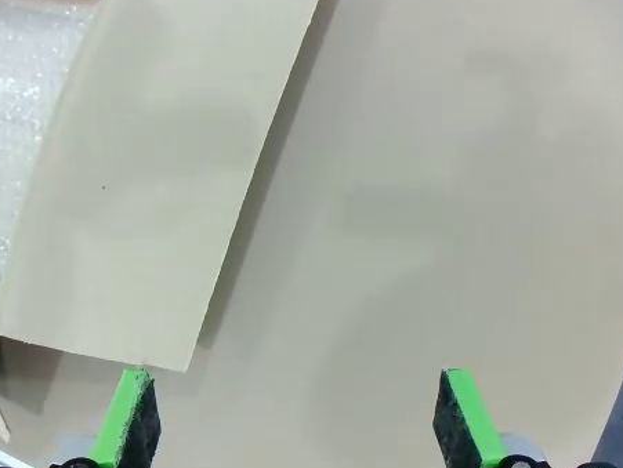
- Is the spot at column 104, row 407 out past 0.18 metres from the camera?
- yes
- does the spot at column 20, row 265 sit closer to the lens than the spot at column 194, row 460 does
- yes
- The spot at column 232, row 401 — depth in meters?
- approx. 0.342 metres
- Depth estimate for the spot at column 315, row 354, please. Report lengths in meters.
- approx. 0.345 metres
- What is the distance between the spot at column 246, row 78 and the spot at column 315, row 354, measured point to point in meters?
- approx. 0.192 metres
